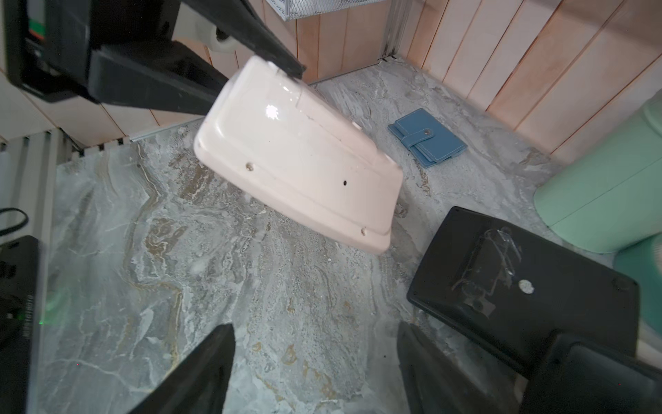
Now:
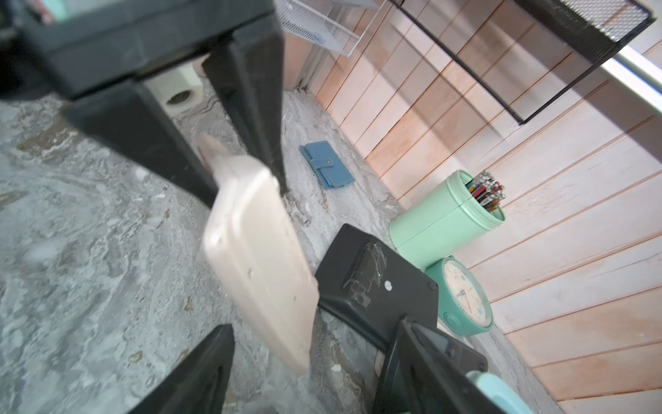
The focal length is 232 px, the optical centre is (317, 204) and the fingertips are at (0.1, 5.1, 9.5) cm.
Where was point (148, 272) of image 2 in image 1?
[259, 278]
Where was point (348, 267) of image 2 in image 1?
[458, 264]
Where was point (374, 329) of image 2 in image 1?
[505, 344]
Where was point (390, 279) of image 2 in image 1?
[530, 278]
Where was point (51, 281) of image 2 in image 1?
[204, 287]
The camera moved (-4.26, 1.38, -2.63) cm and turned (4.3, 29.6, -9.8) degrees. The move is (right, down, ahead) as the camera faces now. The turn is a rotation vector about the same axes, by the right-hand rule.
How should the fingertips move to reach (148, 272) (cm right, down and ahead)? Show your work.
Match in image 1: (259, 278)
Lens distortion: small
Without the rotation = (259, 278) rotated by (-4.3, -29.6, 9.8) degrees = (69, 301)
Parallax in x = 69 - 148 = -79 px
Pixels from centre = 69 - 317 = -248 px
Depth = (focal length * move right - pixels from centre * move ahead) / parallax = (232 * (-4.26) - (-248) * (-2.63)) / (-79) = (-988.32 - 652.24) / (-79) = -1640.56 / (-79) = 20.8 cm
Right of the camera ≈ -15.2 cm
Down from the camera ≈ 5.8 cm
Offset = (right, down, depth) - fingertips = (-15.2, 5.8, 20.8) - (0.1, 5.1, 9.5) = (-15.3, 0.7, 11.3) cm
Between the fingers? no
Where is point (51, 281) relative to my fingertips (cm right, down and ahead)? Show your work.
Match in image 1: (204, 287)
Lens distortion: small
Without the rotation = (204, 287) rotated by (-4.3, -29.6, 9.8) degrees = (-63, 319)
Parallax in x = -63 - 51 = -114 px
Pixels from centre = -63 - 317 = -380 px
Depth = (focal length * move right - pixels from centre * move ahead) / parallax = (232 * (-4.26) - (-380) * (-2.63)) / (-114) = (-988.32 - 999.4) / (-114) = -1987.72 / (-114) = 17.4 cm
Right of the camera ≈ -20.1 cm
Down from the camera ≈ 5.5 cm
Offset = (right, down, depth) - fingertips = (-20.1, 5.5, 17.4) - (0.1, 5.1, 9.5) = (-20.2, 0.4, 7.9) cm
Between the fingers? no
